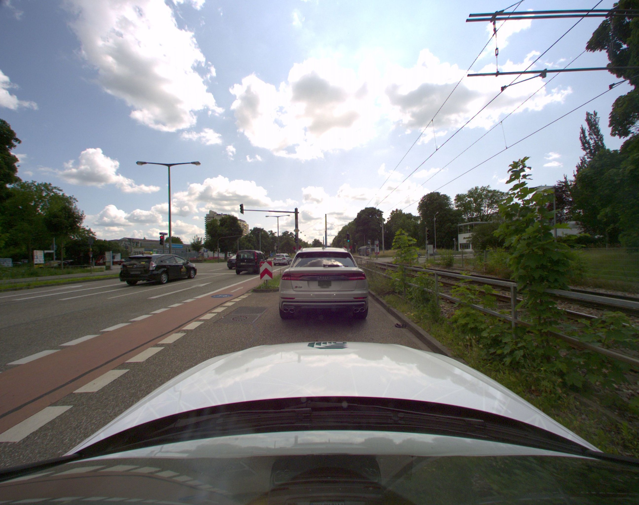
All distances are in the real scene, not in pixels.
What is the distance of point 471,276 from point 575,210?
23147 millimetres

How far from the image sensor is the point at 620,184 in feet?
35.8

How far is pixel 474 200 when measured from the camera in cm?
7579

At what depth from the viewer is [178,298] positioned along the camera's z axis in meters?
8.37

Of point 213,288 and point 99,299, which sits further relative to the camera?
point 213,288

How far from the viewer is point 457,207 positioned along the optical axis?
76998 mm

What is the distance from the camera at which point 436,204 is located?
66.8m

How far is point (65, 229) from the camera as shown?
2330 cm

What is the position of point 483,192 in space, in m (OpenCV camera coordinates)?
(46.94, -17.10, 70.40)

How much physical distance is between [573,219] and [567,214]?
4943mm

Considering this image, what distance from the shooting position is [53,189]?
49.1 m

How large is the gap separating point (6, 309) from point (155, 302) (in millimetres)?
3842

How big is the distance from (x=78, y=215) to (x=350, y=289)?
1274 inches

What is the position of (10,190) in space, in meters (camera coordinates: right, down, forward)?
(-21.59, -4.11, 16.48)

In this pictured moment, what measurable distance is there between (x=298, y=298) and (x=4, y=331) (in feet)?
19.6

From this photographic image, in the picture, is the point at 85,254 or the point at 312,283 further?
the point at 85,254

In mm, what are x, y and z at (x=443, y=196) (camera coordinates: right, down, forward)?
(36156, -16134, 72125)

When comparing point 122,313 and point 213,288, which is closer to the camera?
point 122,313

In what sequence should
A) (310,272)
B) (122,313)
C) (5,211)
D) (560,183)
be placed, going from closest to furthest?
(310,272) < (122,313) < (560,183) < (5,211)

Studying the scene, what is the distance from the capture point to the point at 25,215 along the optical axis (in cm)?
4510

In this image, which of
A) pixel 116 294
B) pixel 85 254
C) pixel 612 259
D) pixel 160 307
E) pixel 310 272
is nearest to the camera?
pixel 310 272

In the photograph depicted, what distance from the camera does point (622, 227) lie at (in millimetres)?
10702

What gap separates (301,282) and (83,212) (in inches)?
1248
